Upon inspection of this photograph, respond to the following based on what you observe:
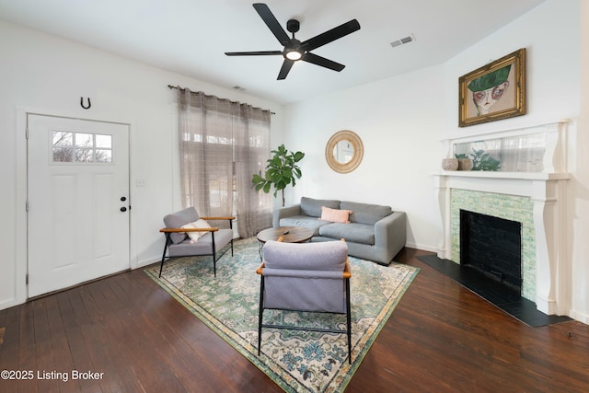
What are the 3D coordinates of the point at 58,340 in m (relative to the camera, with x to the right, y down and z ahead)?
(-2.03, 1.24, 2.01)

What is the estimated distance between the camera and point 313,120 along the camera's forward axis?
5.37 meters

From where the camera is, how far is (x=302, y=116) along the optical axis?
556cm

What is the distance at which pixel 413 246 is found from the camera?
4168mm

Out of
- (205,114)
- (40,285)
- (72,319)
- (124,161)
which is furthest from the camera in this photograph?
(205,114)

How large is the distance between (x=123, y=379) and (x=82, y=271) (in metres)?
2.13

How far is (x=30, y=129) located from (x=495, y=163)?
18.0ft

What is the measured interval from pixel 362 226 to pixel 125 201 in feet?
12.1

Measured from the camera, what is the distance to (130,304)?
255 cm

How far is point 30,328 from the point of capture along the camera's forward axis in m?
2.17

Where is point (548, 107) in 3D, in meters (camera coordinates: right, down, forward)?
(2.57, -0.91, 2.37)

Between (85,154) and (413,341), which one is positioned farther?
(85,154)

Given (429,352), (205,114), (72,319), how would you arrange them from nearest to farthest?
(429,352), (72,319), (205,114)

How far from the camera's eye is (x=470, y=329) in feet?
6.81

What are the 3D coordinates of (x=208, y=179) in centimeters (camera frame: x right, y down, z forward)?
(-157, -32, 427)

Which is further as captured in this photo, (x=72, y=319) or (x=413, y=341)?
(x=72, y=319)

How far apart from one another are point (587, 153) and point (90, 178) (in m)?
5.39

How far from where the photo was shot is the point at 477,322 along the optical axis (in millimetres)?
2156

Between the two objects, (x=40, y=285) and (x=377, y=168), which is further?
(x=377, y=168)

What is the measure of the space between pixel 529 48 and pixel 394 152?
2054mm

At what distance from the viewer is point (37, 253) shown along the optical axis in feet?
8.89

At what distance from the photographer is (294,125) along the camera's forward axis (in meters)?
5.75

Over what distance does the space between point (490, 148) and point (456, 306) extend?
2.00 metres
